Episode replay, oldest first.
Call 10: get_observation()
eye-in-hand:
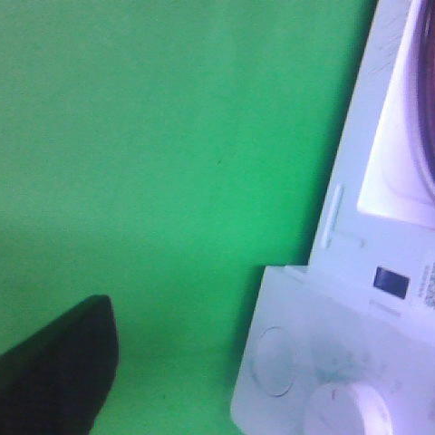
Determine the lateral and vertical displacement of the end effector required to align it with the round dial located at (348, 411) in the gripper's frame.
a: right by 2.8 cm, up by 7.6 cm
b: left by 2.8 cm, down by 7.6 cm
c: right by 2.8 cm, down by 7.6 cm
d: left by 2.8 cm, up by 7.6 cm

c: right by 2.8 cm, down by 7.6 cm

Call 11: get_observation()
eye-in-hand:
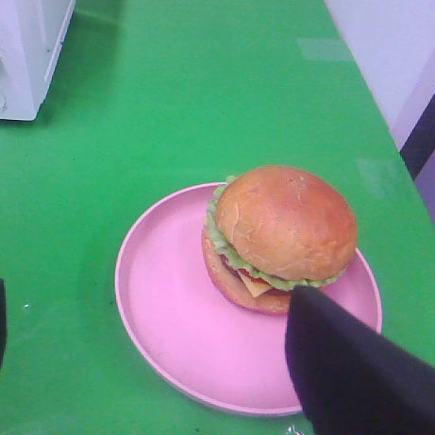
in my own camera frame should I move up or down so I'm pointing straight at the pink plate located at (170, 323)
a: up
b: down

b: down

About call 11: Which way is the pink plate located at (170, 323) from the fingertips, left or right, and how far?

right by 1.9 cm

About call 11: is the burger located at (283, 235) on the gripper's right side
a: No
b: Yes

b: Yes

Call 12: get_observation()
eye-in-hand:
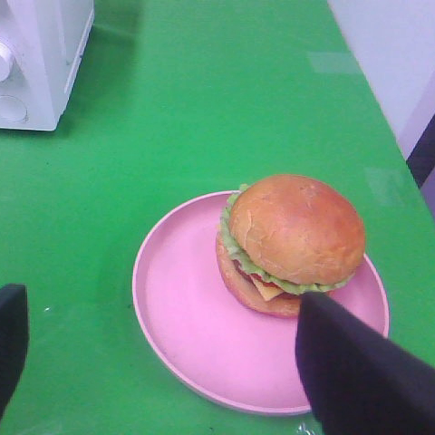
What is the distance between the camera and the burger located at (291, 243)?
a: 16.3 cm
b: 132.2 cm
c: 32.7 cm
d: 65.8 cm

c: 32.7 cm

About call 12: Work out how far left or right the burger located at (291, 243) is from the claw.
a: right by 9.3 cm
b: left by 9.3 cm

a: right by 9.3 cm

